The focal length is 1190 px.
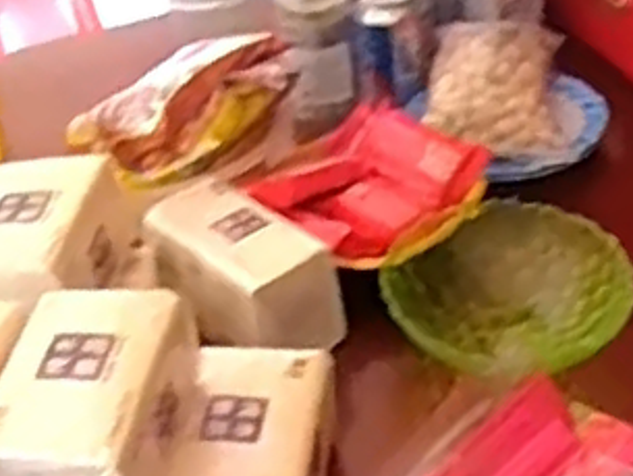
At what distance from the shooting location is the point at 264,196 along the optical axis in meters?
0.89

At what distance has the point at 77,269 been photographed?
0.79 metres

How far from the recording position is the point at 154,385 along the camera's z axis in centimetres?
65.2

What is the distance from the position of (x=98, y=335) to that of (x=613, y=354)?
527 mm

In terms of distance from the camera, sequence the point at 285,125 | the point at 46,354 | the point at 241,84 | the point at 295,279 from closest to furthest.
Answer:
the point at 46,354 → the point at 295,279 → the point at 241,84 → the point at 285,125

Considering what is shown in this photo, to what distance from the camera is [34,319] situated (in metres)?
0.68

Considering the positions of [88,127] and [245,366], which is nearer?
[245,366]

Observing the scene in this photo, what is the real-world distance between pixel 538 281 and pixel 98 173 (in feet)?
1.04

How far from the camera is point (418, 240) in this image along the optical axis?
0.86 m

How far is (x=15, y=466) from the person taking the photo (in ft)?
1.94

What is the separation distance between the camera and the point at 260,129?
94.9cm

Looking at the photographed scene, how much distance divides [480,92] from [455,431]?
35.8cm

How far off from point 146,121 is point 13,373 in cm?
30.7

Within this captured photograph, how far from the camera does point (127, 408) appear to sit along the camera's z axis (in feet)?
1.99

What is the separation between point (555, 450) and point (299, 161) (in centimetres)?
34.0

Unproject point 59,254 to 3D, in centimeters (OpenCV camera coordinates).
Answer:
(-16.6, 1.1, 76.7)

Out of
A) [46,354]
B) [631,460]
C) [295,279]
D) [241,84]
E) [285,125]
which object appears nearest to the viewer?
[46,354]

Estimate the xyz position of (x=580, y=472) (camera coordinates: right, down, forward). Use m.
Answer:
(0.154, 0.137, 0.692)

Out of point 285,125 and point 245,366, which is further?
point 285,125

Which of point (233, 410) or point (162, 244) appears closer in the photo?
point (233, 410)

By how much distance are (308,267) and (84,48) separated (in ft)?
2.12

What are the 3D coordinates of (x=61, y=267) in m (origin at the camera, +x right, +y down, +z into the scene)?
(-0.166, 0.019, 0.774)

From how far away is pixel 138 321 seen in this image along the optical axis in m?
0.66
